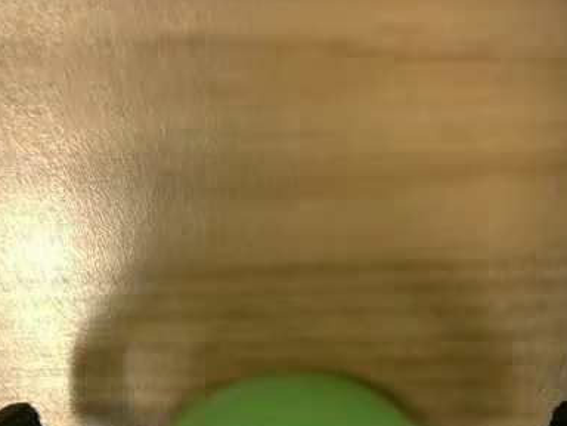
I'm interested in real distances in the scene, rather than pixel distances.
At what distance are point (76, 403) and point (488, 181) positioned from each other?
0.274 feet

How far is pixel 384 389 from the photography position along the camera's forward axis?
10.2 cm

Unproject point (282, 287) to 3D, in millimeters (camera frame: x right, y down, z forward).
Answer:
(0, 13, 100)

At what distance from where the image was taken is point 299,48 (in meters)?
0.09

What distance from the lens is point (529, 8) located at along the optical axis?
90 millimetres

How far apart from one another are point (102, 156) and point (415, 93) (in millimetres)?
53

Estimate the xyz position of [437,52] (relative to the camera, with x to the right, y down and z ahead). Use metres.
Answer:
(0.025, -0.026, 0.092)

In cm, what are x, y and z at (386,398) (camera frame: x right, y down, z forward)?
(1.9, 3.3, 10.2)

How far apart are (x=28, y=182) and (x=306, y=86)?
5.0 centimetres

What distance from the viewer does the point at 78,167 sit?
97mm

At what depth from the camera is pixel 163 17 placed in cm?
9.2

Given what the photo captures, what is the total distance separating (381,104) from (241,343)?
0.05 metres

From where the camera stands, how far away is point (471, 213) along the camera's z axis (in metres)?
0.10

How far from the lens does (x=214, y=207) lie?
98 mm

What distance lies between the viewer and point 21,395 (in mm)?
106

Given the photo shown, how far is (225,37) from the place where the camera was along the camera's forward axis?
9.3 centimetres

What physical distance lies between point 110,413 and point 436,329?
62mm

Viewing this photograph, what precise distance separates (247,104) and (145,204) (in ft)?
0.08
